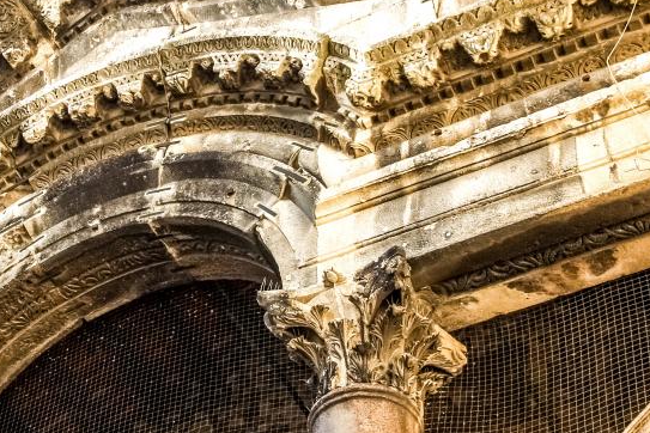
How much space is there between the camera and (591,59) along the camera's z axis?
7.98m

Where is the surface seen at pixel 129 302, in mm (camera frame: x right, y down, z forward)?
(-1471, 646, 9947)

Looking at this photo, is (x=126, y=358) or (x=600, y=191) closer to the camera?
(x=600, y=191)

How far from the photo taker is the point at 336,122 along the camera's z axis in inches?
341

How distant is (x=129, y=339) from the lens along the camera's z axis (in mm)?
9821

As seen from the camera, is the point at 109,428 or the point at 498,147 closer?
the point at 498,147

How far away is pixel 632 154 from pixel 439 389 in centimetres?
171

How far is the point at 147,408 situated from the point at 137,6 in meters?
3.38

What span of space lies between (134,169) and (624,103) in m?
3.65

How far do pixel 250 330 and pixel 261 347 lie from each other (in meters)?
0.20

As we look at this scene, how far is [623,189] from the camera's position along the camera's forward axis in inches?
284

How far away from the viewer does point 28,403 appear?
9.87 metres

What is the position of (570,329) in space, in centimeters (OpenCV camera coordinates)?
(138, 64, 765)

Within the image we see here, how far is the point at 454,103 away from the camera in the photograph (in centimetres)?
829

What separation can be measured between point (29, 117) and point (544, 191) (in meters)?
4.46

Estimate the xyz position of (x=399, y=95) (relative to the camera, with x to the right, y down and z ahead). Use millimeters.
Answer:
(465, -767, 8414)

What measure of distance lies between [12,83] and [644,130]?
18.9ft

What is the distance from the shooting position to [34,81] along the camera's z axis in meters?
10.9

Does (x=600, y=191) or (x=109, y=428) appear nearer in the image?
(x=600, y=191)

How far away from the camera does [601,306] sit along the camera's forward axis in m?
7.63

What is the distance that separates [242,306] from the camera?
30.7 ft
